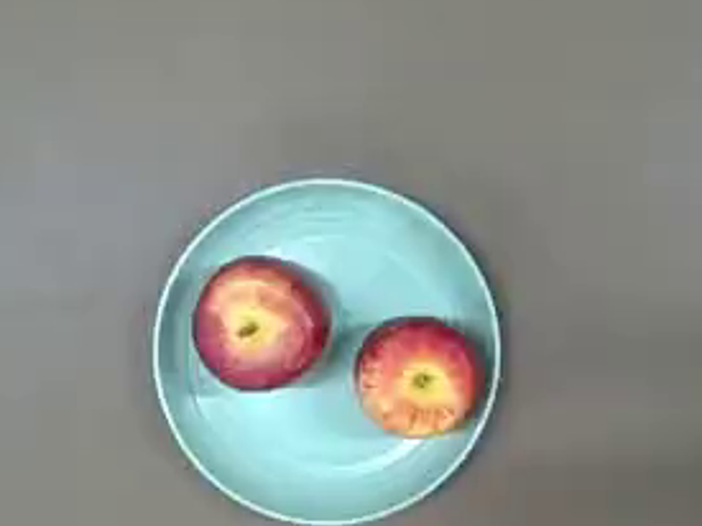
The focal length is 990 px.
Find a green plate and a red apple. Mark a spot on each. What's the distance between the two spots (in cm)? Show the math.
Green plate: pixel (297, 450), depth ≈ 59.3 cm
Red apple: pixel (261, 323), depth ≈ 52.5 cm
Difference in the image plane ≈ 7.4 cm
Depth difference = 59.3 - 52.5 = 6.8 cm
Total distance = sqrt(difference in the image plane^2 + depth difference^2) = sqrt(7.4^2 + 6.8^2) = 10.0 cm
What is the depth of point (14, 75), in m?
0.588
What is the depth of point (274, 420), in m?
0.592
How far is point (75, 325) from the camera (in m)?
0.601
